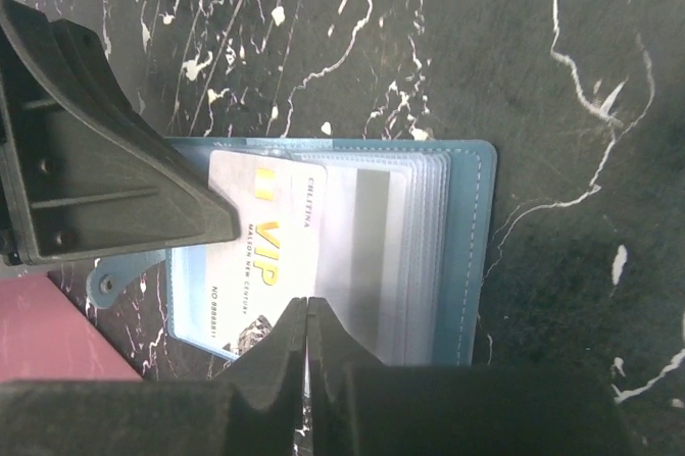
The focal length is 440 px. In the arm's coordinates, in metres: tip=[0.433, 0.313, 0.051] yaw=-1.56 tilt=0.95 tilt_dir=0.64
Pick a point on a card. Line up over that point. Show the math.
Card: at (262, 265)
Where the gripper would land: (314, 293)
Error right in the picture ≈ -0.026 m
Error up in the picture ≈ 0.007 m
Picture right, in the arm's axes = (cos(yaw), sin(yaw)) = (cos(-1.56), sin(-1.56)) = (0.011, -1.000)
Picture up, in the arm's axes = (-sin(yaw), cos(yaw)) = (1.000, 0.011)
Move = error right × picture right + error up × picture up = -0.026 × (0.011, -1.000) + 0.007 × (1.000, 0.011) = (0.007, 0.026) m
Target = tip + move = (0.433, 0.313) + (0.007, 0.026) = (0.440, 0.339) m
Distance to move = √(0.007² + 0.026²) = 0.027 m
Already lined up (within 0.02 m)? 0.027 ≥ 0.02, so no
